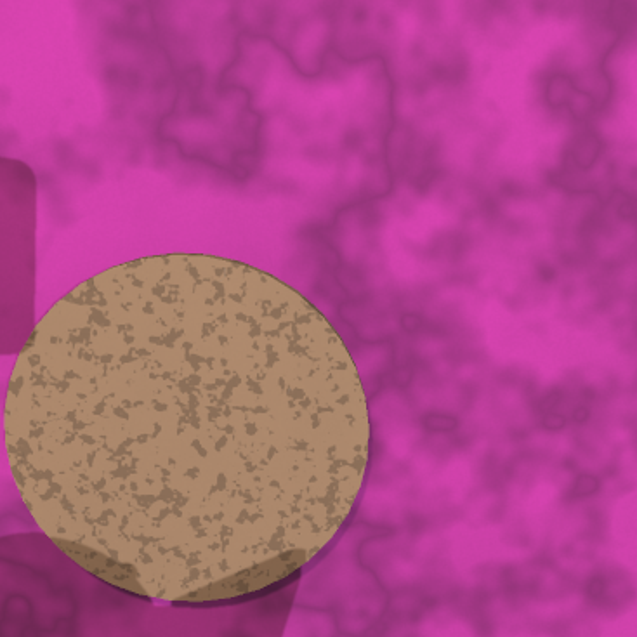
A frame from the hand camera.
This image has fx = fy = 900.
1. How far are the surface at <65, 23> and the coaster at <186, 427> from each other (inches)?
Straight line: 4.0 in.
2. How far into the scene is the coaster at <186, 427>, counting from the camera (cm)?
It's about 23.0 cm away.
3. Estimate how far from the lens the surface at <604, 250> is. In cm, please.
Close to 22.3 cm.
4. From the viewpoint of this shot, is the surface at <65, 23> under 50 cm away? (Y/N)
Y
